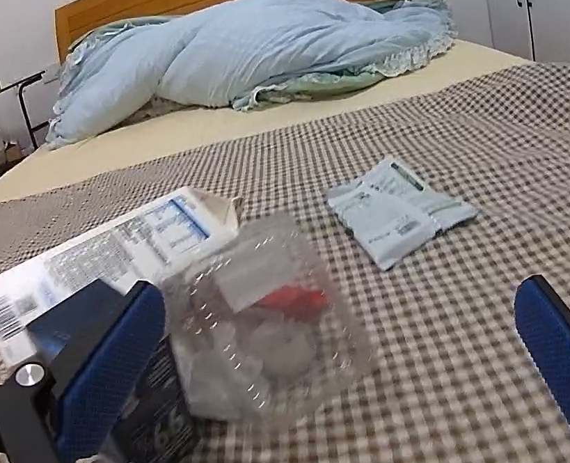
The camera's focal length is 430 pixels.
how far apart pixel (431, 55) and pixel (424, 63)
Answer in millimeters. A rough figure will do. 68
Camera distance of pixel (435, 432), in millimeters? A rough figure will do. 237
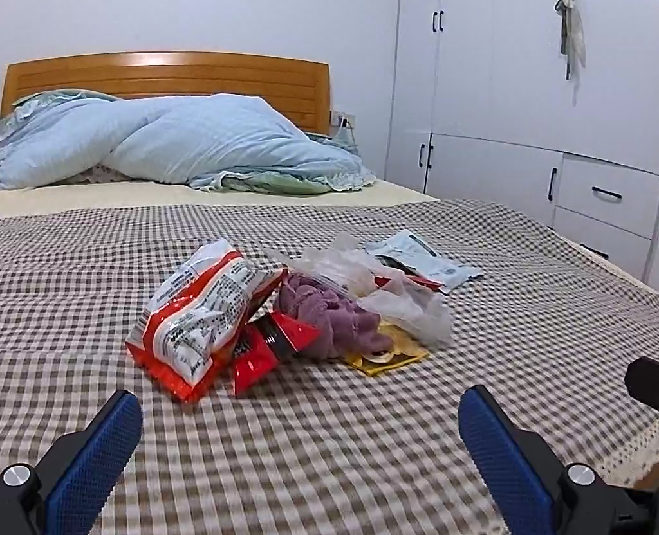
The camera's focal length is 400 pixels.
how far apart pixel (319, 145) and pixel (531, 155)
Answer in millimeters. A rough figure will do. 829
Camera distance of pixel (531, 155), in millimeters? A rough figure will do. 1367
